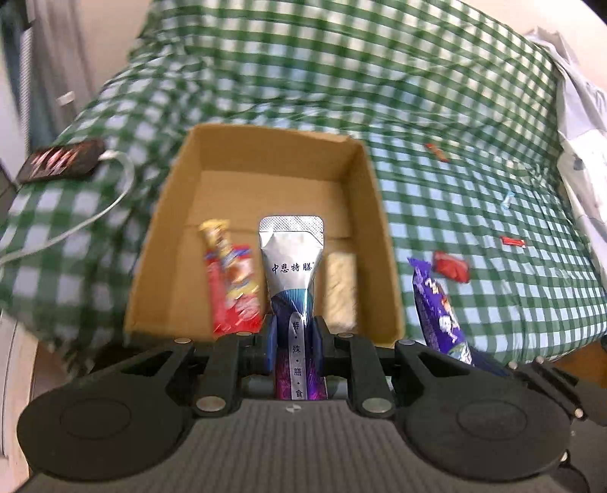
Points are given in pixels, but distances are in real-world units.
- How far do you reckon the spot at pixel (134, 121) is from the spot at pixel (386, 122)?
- about 23.1 inches
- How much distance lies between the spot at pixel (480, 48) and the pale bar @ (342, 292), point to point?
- about 30.2 inches
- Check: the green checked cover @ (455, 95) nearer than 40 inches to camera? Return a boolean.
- true
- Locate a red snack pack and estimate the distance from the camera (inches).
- (238, 316), 13.5 inches
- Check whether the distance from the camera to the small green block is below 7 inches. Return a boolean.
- not in frame
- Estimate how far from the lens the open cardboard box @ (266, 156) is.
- about 18.2 inches
